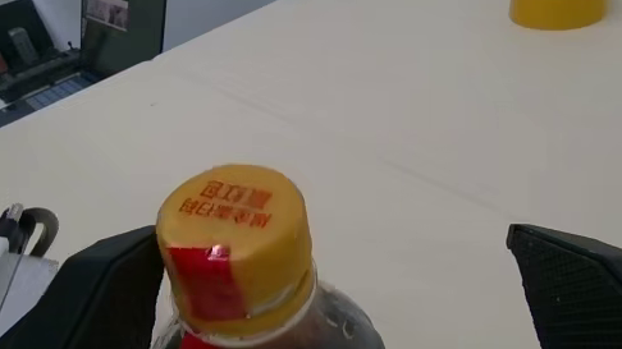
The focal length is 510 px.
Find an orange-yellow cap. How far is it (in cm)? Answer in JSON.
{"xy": [233, 225], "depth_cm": 9.1}
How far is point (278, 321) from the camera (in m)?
0.098
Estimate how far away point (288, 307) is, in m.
0.098
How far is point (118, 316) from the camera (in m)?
0.074
